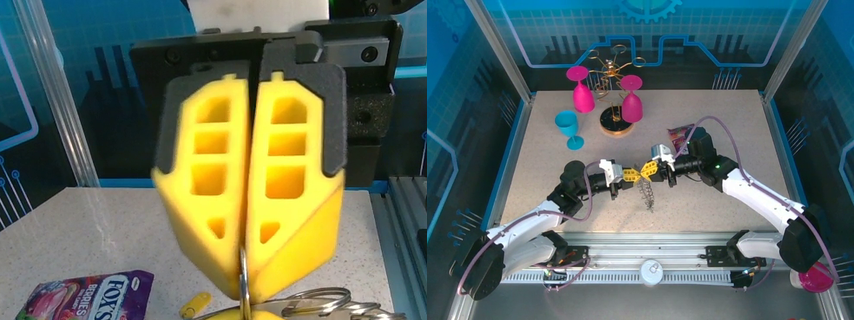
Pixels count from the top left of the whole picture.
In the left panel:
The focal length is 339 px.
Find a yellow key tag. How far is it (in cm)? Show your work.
Location: (195, 303)
Opposite edges: (180, 318), (210, 293)
Apparent span = √((210 − 180)² + (318 − 293)²) = 39 px
Real span ≈ 5.0 cm
Depth = focal length × real span / apparent span = 339 × 5.0 / 39 = 43.5 cm
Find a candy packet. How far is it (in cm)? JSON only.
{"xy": [68, 312], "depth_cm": 39.8}
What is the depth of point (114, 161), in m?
0.851
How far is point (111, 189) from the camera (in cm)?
78.9
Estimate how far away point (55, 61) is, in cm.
73.3
